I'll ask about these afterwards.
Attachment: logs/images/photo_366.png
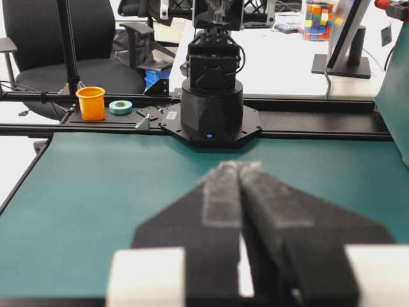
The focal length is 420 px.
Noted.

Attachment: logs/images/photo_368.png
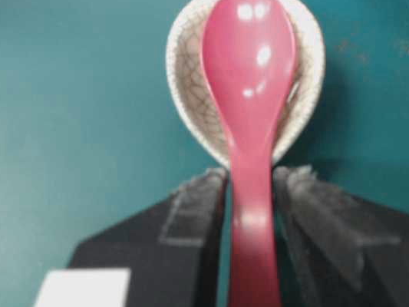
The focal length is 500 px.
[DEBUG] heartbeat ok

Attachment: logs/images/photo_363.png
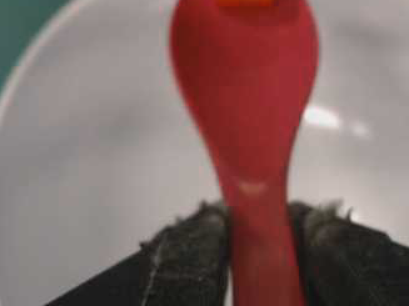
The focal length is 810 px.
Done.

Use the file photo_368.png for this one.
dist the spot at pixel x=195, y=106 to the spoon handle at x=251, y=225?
roughly 0.058 m
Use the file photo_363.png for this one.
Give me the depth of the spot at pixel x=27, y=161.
0.248 m.
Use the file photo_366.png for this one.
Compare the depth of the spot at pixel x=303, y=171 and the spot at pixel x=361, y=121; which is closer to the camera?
Going with the spot at pixel x=303, y=171.
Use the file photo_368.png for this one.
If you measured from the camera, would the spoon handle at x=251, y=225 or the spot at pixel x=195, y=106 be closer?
The spoon handle at x=251, y=225 is nearer the lens.
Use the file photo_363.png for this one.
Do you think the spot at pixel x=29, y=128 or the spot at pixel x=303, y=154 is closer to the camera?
It's the spot at pixel x=29, y=128.
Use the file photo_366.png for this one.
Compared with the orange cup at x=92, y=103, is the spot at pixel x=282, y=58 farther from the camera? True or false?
true
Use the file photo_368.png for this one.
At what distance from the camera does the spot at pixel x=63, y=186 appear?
Approximately 0.202 m.
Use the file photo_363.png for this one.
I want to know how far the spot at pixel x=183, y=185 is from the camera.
Estimated at 0.285 m.
